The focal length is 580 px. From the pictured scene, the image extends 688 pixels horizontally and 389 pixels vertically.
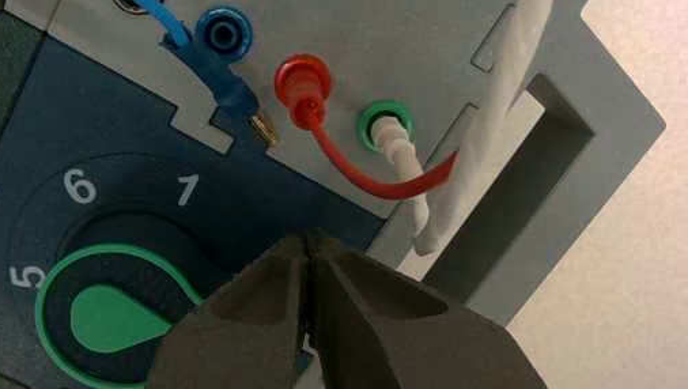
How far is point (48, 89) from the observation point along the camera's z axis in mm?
135

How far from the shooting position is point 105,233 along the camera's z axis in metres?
0.137

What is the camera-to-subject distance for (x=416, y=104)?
0.477 ft

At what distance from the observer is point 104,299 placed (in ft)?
0.441

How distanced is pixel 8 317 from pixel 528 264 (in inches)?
5.72

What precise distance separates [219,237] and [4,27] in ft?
0.247

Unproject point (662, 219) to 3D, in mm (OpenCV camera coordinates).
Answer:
(134, 10, 264)

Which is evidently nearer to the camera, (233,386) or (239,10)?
(233,386)

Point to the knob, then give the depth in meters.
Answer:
(108,318), 0.136 meters

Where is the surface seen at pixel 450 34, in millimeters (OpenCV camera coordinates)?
(25, -39, 140)

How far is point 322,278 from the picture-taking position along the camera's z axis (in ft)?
0.386

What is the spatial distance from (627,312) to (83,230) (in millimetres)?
239

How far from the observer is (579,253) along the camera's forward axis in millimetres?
267

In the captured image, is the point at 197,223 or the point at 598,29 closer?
the point at 197,223

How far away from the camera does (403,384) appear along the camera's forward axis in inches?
2.95

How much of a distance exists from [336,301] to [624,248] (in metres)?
0.202

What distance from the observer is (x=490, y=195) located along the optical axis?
0.178 meters

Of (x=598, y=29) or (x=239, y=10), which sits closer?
(x=239, y=10)
